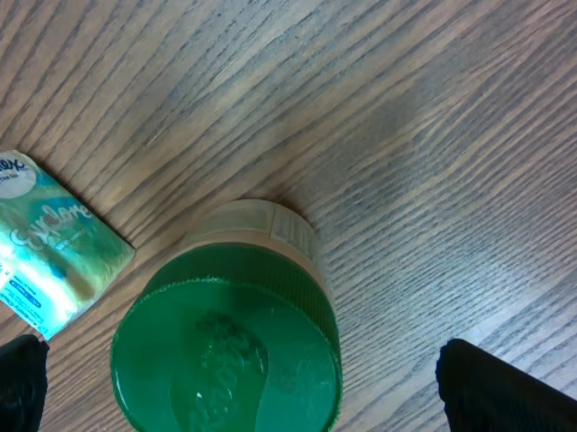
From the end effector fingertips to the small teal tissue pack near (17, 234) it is 10.5 cm.
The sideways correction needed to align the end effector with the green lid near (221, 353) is 0.8 cm to the left.
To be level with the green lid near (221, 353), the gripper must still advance 0.5 cm.
